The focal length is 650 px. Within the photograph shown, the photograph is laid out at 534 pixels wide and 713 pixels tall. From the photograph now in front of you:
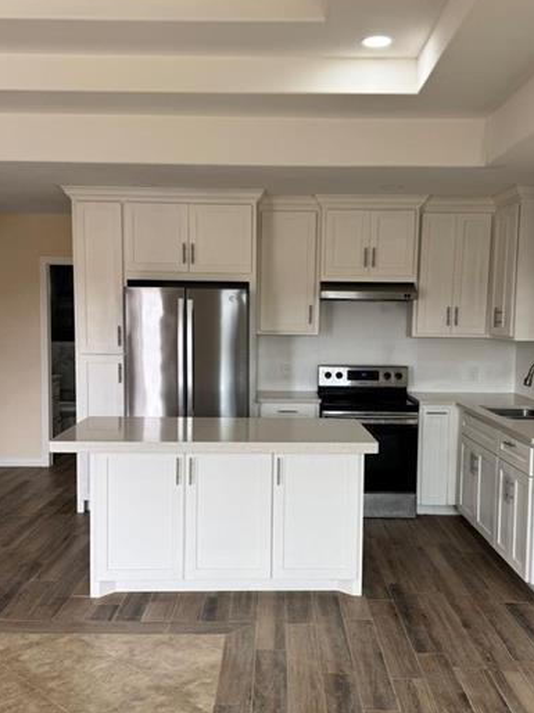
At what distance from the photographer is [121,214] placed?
16.3ft

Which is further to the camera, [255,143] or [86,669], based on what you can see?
[255,143]

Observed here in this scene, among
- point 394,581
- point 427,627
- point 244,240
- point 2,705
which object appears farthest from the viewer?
point 244,240

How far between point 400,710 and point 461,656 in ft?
1.81

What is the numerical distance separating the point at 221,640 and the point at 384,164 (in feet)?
9.46

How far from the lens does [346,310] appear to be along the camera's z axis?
18.5 feet

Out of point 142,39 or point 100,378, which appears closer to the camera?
point 142,39

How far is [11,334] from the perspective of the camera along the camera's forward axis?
6470 millimetres

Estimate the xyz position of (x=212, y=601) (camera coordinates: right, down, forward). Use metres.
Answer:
(-0.29, 1.32, 3.49)

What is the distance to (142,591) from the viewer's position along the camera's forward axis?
3.58m

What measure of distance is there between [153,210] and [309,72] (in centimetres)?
185

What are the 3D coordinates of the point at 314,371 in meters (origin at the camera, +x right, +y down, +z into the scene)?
(0.41, 0.13, 5.66)

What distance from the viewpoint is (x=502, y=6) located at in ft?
8.24

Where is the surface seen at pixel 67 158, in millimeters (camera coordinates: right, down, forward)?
(-1221, -1207, 4095)

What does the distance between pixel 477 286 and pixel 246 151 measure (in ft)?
7.49

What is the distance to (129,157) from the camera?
13.4 ft

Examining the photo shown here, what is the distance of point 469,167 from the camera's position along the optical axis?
13.3 ft

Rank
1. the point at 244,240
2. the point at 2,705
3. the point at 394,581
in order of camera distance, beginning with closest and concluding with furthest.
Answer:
the point at 2,705 < the point at 394,581 < the point at 244,240

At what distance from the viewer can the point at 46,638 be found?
10.1ft

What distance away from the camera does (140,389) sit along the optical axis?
4.74 m

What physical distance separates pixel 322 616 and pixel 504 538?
52.6 inches

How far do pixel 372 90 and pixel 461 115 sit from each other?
73cm
